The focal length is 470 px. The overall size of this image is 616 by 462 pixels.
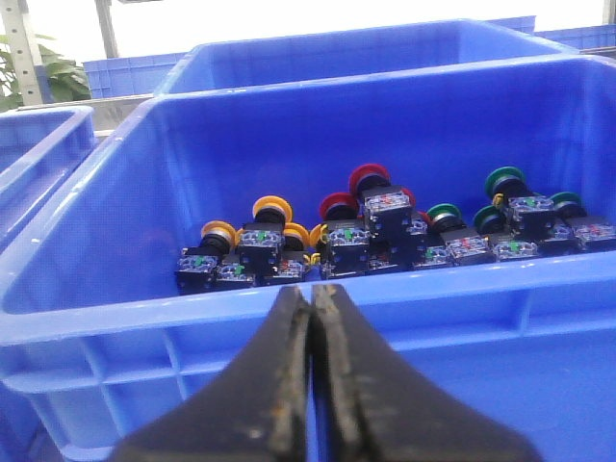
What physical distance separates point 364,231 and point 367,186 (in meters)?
0.045

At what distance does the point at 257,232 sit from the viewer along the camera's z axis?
1.339 feet

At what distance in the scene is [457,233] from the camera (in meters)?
0.436

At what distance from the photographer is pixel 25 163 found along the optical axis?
1.048 feet

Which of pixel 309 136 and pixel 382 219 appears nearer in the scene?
pixel 382 219

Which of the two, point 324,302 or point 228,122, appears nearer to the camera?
point 324,302

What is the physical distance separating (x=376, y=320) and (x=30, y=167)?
25.9cm

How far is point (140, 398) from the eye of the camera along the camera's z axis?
0.194m

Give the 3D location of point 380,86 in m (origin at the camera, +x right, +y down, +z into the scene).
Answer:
(0.067, -0.115, 0.442)

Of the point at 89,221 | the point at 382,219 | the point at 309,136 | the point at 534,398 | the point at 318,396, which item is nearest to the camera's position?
the point at 318,396

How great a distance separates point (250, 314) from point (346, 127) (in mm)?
320

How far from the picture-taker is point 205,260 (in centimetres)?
42.5

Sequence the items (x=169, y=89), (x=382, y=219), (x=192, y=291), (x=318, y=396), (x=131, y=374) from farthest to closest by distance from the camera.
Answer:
(x=169, y=89) > (x=192, y=291) > (x=382, y=219) > (x=131, y=374) > (x=318, y=396)

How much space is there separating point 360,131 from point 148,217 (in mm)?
213

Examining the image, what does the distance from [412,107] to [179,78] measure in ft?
0.884

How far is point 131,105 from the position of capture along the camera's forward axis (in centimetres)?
108.7

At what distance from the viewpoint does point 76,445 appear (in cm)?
21.2

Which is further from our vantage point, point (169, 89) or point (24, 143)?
point (169, 89)

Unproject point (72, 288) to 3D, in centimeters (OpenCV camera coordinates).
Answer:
(-12.1, 4.0, 24.4)

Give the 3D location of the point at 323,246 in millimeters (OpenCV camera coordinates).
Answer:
(14, 34, 426)

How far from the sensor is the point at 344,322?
3.96 inches

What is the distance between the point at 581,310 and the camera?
7.37 inches

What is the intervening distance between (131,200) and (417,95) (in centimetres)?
27.3
